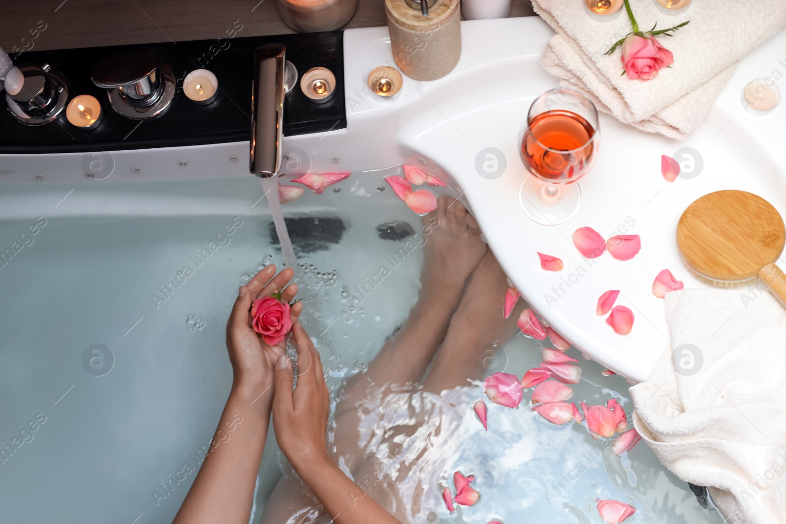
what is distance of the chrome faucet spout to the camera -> About 78.6 centimeters
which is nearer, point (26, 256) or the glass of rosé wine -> The glass of rosé wine
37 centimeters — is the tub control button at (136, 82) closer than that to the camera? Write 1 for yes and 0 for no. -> 0
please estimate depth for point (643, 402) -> About 79.0 centimeters
